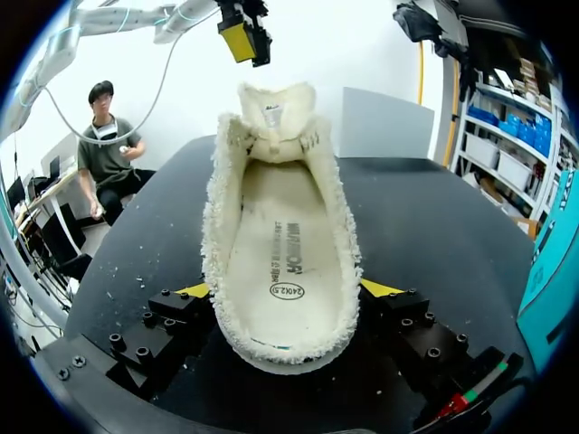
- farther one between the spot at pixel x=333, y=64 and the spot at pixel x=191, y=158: the spot at pixel x=333, y=64
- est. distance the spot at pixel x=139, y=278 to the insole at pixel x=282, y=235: 5.1 inches
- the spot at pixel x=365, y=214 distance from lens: 7.7 inches
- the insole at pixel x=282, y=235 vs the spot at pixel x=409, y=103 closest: the insole at pixel x=282, y=235
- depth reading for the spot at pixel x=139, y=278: 4.7 inches
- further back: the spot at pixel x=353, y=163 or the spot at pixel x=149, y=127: the spot at pixel x=149, y=127
